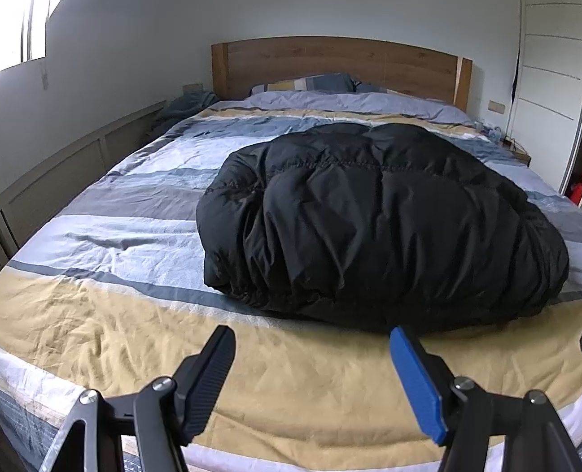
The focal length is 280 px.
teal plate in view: false
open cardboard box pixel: no open cardboard box visible
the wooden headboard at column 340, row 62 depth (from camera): 1.60 m
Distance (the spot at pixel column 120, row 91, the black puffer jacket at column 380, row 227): 1.83 m
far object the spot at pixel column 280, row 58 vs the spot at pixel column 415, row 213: the spot at pixel column 280, row 58
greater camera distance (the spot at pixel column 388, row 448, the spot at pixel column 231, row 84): the spot at pixel column 231, row 84
